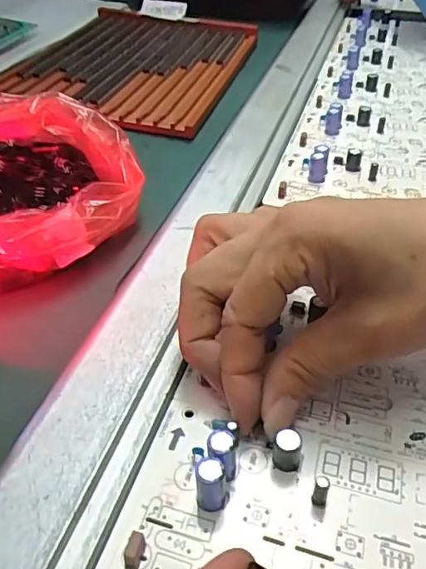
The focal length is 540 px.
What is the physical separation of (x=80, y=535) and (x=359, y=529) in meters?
0.09

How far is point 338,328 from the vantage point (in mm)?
198

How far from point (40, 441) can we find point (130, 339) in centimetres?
5.8

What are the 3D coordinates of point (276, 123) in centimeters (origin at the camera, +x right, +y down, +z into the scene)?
(4.9, -12.3, 40.8)

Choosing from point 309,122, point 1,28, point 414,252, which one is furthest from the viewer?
point 1,28

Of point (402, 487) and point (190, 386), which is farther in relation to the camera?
point (190, 386)

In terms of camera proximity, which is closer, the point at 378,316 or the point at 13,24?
the point at 378,316

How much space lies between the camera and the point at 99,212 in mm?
281

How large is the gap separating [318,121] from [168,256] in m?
0.23

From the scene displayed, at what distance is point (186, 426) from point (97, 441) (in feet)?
0.12

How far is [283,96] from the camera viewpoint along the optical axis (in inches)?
17.70

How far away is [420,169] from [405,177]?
1.8cm

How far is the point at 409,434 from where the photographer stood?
0.22 meters

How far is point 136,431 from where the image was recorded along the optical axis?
0.686 ft

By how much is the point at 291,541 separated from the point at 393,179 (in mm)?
256

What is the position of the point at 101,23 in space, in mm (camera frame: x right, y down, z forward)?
(-117, -273, 550)

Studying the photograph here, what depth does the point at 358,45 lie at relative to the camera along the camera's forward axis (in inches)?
22.49

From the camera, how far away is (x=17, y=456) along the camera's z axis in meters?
0.20

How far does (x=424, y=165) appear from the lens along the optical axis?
37.7 centimetres

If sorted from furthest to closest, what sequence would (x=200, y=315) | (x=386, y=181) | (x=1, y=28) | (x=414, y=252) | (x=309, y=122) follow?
(x=1, y=28) → (x=309, y=122) → (x=386, y=181) → (x=200, y=315) → (x=414, y=252)

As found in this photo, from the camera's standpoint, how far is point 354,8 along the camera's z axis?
0.69m

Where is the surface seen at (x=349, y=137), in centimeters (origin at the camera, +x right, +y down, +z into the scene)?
(10.4, -11.2, 40.8)

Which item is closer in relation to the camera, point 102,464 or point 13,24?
point 102,464
